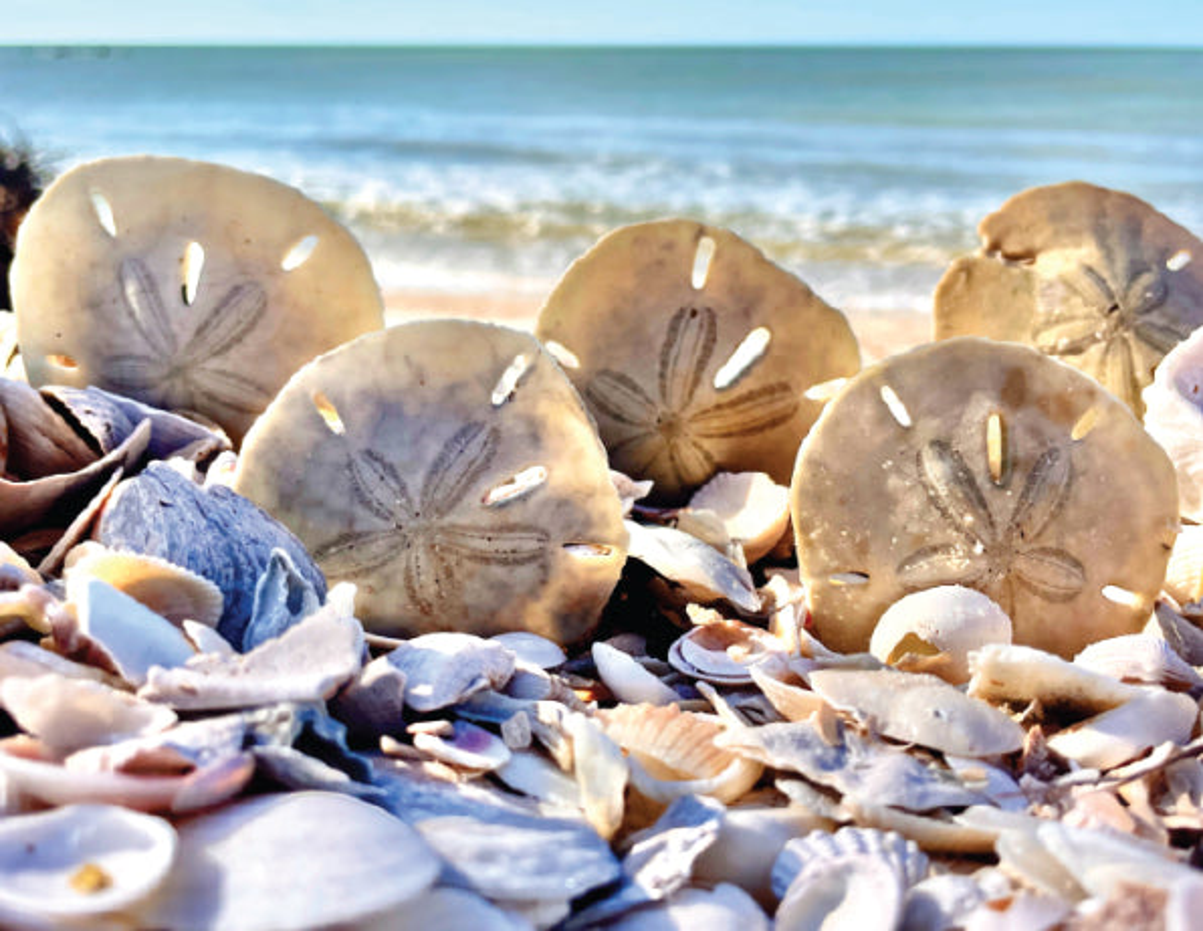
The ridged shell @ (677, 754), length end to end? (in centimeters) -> 2.9 centimeters
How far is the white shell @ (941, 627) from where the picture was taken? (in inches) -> 14.3 inches
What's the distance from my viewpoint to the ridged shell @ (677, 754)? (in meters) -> 0.326 meters
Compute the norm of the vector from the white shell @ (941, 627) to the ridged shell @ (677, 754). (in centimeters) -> 6.7 centimeters
